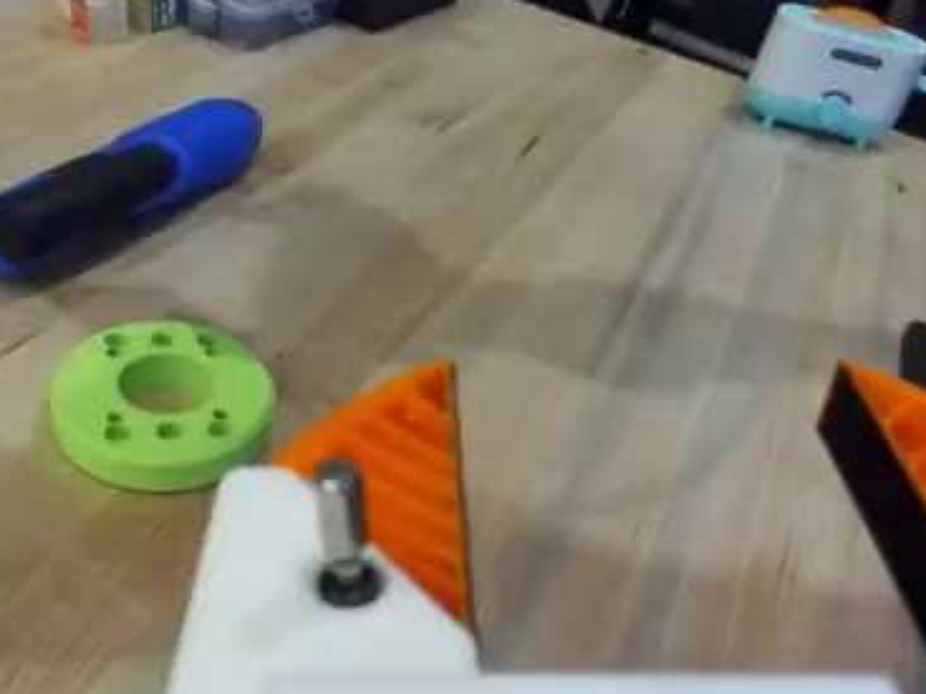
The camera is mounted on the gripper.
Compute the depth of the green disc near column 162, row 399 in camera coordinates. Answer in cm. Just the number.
39.2
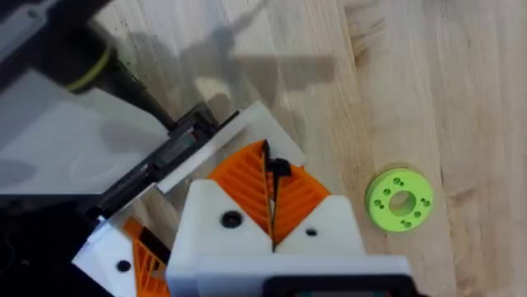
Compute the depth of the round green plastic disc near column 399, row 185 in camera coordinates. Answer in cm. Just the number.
39.5
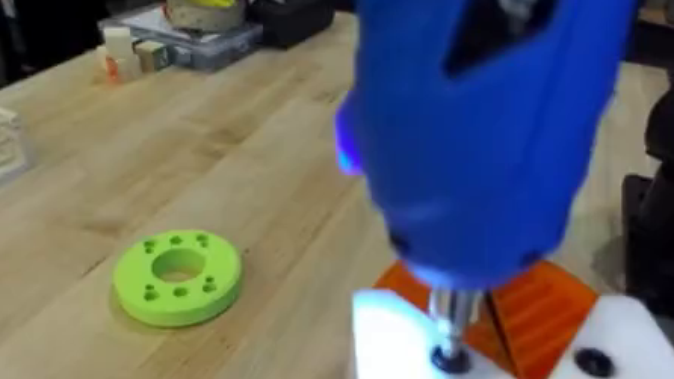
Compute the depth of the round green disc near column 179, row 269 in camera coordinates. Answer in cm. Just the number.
41.0
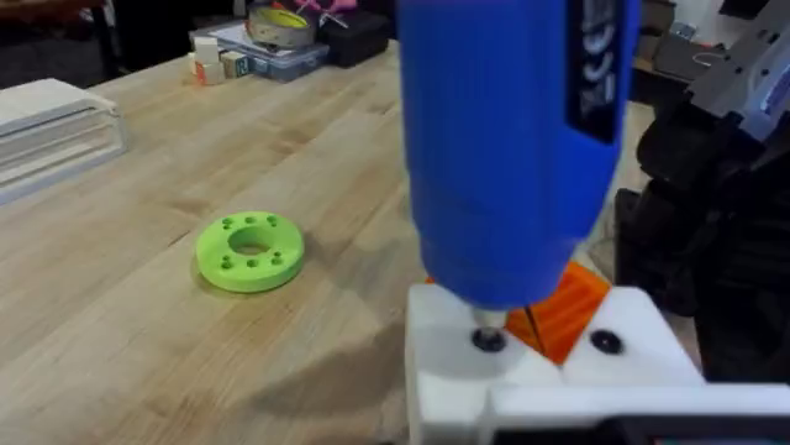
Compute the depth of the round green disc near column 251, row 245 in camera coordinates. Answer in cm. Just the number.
39.9
